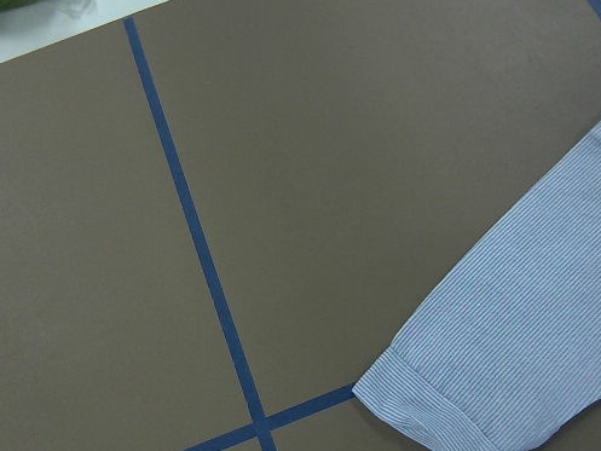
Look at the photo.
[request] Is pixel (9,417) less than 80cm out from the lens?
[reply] yes
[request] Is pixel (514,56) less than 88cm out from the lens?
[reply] yes
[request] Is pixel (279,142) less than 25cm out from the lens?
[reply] no
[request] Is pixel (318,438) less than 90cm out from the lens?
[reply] yes
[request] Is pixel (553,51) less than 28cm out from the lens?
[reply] no
